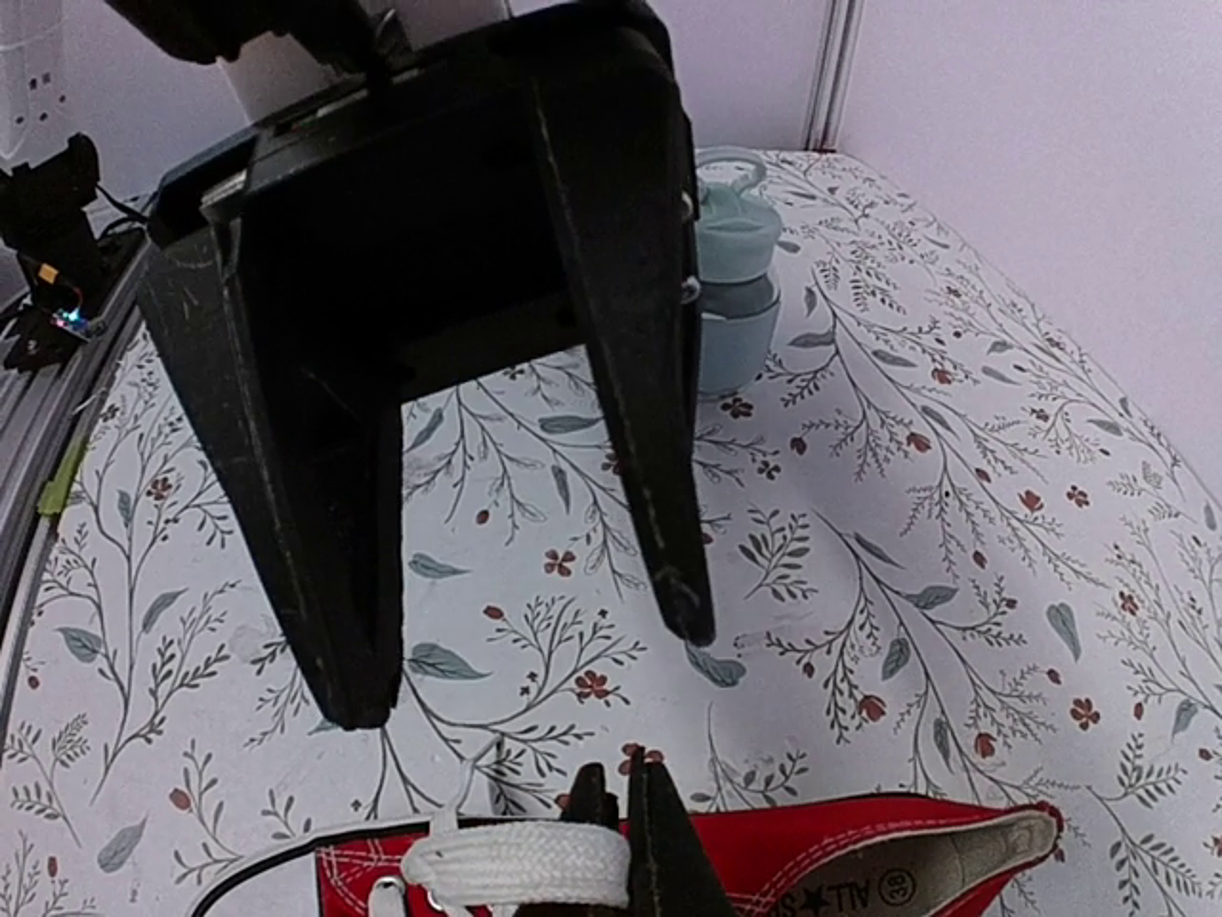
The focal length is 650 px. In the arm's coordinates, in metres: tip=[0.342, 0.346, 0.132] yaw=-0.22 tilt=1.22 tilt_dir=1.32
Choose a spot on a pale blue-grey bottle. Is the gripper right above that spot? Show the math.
Pale blue-grey bottle: pixel (736, 268)
Where the gripper would land: (595, 882)
Gap right in the picture ~ 0.062 m
Gap up in the picture ~ 0.235 m
Picture right, in the arm's axes = (cos(yaw), sin(yaw)) = (cos(-0.22), sin(-0.22)) = (0.976, -0.218)
Picture up, in the arm's axes = (-sin(yaw), cos(yaw)) = (0.218, 0.976)
Move = gap right * picture right + gap up * picture up = 0.062 * (0.976, -0.218) + 0.235 * (0.218, 0.976) = (0.112, 0.216) m
Target = tip + move = (0.342, 0.346) + (0.112, 0.216) = (0.454, 0.562) m
Length of the move = sqrt(0.112**2 + 0.216**2) = 0.243 m
Lined up (within 0.02 m)? 0.243 >= 0.02, so no
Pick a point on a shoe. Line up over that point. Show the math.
Shoe: pixel (860, 870)
Where the gripper would land: (595, 882)
Gap right in the picture ~ 0.083 m
Gap up in the picture ~ -0.006 m
Picture right, in the arm's axes = (cos(yaw), sin(yaw)) = (cos(-0.22), sin(-0.22)) = (0.976, -0.218)
Picture up, in the arm's axes = (-sin(yaw), cos(yaw)) = (0.218, 0.976)
Move = gap right * picture right + gap up * picture up = 0.083 * (0.976, -0.218) + (-0.006) * (0.218, 0.976) = (0.080, -0.024) m
Target = tip + move = (0.342, 0.346) + (0.080, -0.024) = (0.422, 0.322) m
Length of the move = sqrt(0.080**2 + (-0.024)**2) = 0.084 m
Already lined up (within 0.02 m)? 0.084 >= 0.02, so no
